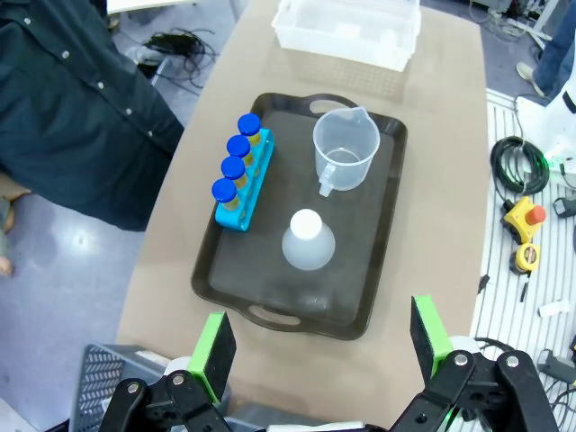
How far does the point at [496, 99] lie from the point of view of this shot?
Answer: 727mm.
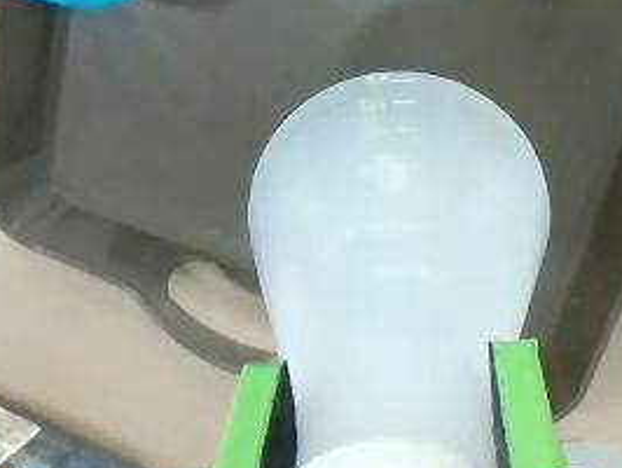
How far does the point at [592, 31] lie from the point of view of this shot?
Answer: 302mm.
